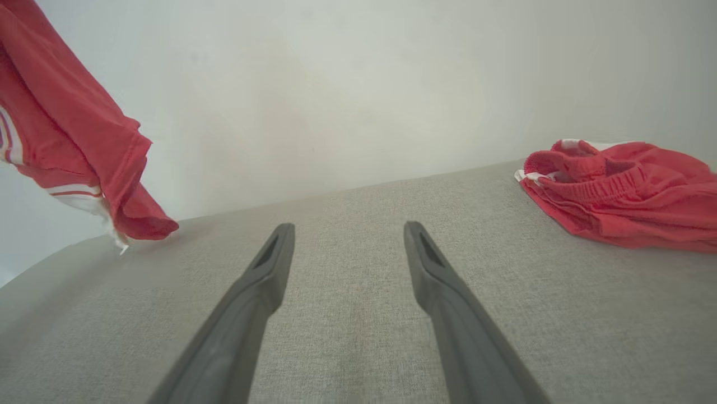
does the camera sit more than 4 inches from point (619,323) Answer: yes
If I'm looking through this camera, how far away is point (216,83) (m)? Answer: 0.500 meters
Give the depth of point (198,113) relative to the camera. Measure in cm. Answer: 53.0 centimeters
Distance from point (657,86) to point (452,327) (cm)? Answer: 67.4 centimeters
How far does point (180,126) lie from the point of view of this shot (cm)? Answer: 54.6 centimeters
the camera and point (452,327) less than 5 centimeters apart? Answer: no
